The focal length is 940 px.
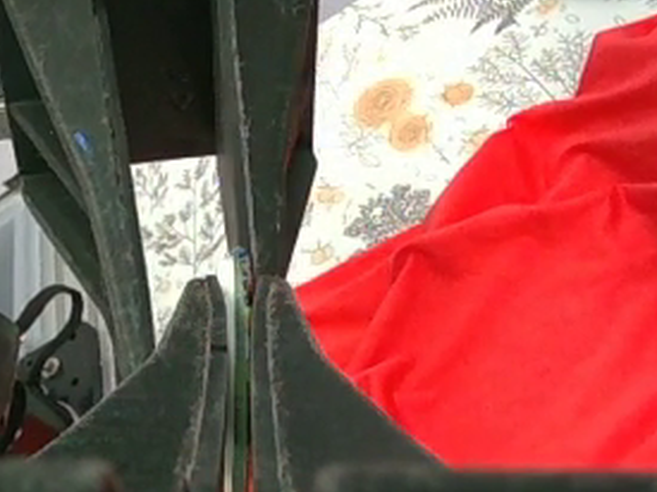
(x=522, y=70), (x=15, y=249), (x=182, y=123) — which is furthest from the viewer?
(x=15, y=249)

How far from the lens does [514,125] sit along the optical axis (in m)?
0.531

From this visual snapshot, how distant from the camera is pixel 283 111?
0.177 metres

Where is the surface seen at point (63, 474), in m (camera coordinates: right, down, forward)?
(-0.010, 0.009, 0.035)

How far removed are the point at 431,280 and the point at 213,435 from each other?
1.397 feet

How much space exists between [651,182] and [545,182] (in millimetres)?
56

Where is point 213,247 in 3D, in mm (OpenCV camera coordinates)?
(-78, 0, 637)

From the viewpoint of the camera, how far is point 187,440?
0.276 feet

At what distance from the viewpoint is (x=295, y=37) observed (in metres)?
0.178

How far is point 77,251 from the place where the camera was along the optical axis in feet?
0.665

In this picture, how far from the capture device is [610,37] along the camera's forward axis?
52.1cm

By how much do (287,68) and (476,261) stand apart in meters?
0.338

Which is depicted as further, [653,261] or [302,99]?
[653,261]

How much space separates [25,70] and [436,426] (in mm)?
322

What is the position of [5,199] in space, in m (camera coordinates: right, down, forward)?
(-0.288, -0.041, 0.817)

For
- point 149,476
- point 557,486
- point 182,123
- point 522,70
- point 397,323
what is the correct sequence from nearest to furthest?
point 557,486 → point 149,476 → point 182,123 → point 397,323 → point 522,70

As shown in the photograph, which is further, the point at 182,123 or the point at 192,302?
the point at 182,123

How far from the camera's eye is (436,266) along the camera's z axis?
20.06 inches

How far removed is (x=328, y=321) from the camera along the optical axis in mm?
543

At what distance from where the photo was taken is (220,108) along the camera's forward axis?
0.681 feet

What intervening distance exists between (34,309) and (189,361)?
53.2 centimetres

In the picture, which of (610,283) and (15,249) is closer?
(610,283)

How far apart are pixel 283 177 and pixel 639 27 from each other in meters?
0.404
